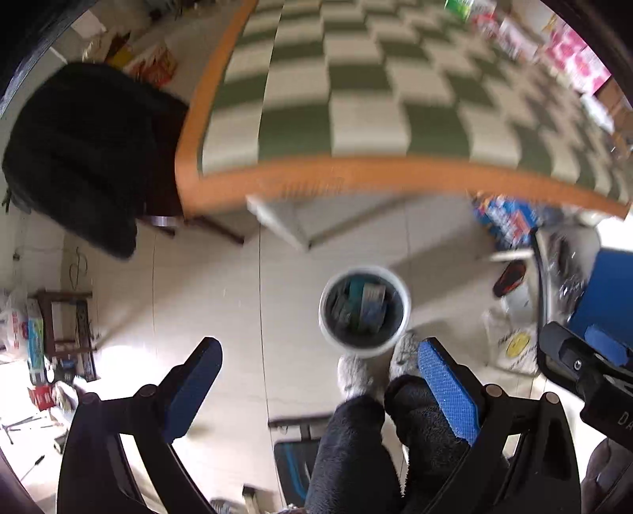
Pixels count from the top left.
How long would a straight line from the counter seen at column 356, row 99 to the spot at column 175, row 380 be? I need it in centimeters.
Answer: My estimate is 27.7 cm.
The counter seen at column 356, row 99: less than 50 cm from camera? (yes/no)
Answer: Yes
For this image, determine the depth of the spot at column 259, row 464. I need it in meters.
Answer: Depth: 0.844 m.
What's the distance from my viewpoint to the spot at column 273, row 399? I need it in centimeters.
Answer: Around 88.4 cm.
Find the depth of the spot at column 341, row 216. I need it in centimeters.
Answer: Around 94.7 cm.
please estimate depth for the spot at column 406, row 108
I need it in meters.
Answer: Maybe 0.203 m.
